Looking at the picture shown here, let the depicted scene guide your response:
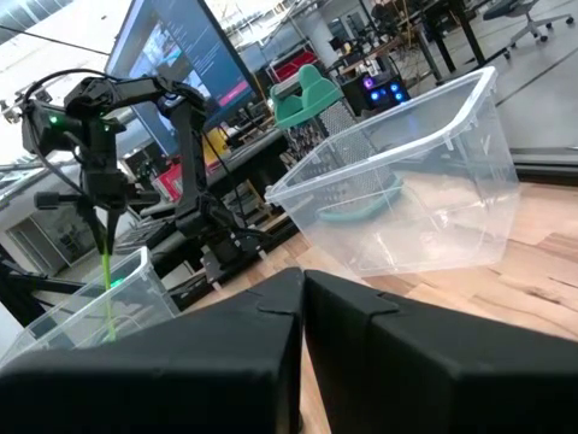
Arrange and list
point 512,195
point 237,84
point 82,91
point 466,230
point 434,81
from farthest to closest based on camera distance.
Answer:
point 434,81 → point 237,84 → point 82,91 → point 512,195 → point 466,230

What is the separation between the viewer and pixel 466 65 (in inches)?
189.18

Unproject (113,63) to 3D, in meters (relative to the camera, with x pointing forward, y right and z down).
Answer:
(1.420, -0.657, -0.575)

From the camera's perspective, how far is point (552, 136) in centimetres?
265.7

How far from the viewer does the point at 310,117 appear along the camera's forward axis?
0.61 metres

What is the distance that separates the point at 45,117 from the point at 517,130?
3262 mm

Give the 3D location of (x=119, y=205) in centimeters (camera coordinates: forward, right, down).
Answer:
(60.3, -26.9, -1.8)

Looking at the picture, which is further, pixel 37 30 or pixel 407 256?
pixel 37 30

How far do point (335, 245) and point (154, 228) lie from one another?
858 mm

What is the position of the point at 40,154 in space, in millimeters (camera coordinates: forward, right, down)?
(530, -353, -88)

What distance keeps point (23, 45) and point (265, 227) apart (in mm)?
4243

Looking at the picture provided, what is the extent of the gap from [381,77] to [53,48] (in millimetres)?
3636

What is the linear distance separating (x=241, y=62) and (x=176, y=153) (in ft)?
2.03

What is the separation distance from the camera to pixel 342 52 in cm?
463.4

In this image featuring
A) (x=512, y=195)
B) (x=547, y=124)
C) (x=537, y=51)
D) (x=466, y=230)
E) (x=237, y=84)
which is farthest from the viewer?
(x=537, y=51)

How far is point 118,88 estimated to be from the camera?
658mm

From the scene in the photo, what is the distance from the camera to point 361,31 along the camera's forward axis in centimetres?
456.6

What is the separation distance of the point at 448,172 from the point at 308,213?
16.9cm

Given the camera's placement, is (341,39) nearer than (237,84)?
No

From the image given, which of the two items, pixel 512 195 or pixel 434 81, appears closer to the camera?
pixel 512 195

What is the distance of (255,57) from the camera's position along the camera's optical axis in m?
4.21

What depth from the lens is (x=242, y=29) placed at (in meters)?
4.10

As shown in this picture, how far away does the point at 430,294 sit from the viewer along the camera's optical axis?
1.318ft
